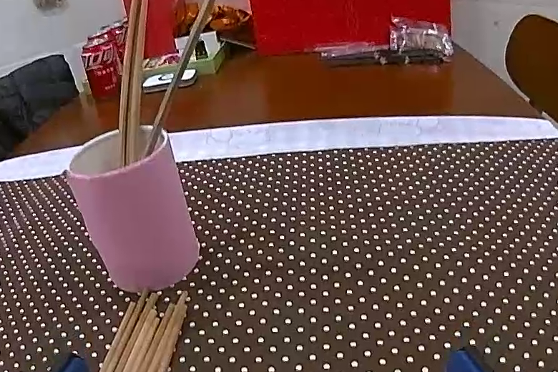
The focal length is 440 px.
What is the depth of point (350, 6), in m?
0.78
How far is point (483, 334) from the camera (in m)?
0.26
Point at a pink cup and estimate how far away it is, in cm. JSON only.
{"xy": [137, 218], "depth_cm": 30.3}
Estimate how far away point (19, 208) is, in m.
0.48
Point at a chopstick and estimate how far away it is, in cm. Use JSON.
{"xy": [165, 344], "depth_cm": 29.2}
